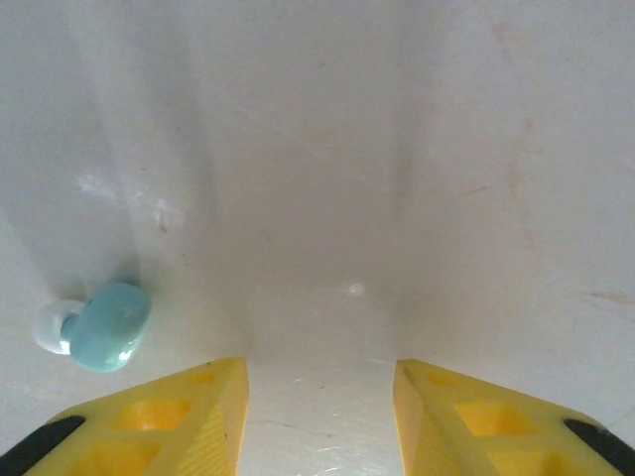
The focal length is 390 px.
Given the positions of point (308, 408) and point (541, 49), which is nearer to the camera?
point (541, 49)

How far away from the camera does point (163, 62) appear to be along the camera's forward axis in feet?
0.221

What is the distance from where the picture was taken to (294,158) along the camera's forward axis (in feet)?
0.245

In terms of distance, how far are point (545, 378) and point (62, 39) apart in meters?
0.129

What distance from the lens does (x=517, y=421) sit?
0.067m

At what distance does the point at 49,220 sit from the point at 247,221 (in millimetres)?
42

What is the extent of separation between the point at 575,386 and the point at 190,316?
0.330 feet

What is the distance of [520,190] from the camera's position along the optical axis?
77 millimetres

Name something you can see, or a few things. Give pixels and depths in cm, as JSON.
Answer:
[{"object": "loose earbud", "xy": [107, 324], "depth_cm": 8.4}]

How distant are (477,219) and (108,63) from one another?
76mm

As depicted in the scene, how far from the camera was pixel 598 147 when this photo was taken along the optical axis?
0.073 m

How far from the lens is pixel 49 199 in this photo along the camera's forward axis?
7.9 centimetres

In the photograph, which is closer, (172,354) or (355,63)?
(355,63)

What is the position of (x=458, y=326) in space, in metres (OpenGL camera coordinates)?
(0.034, -0.022, -0.092)

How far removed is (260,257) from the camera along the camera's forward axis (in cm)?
8.4

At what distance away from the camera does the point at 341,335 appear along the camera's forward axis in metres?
0.094

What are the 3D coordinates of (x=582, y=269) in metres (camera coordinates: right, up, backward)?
(0.059, -0.007, -0.085)

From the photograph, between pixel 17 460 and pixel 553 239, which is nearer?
pixel 17 460
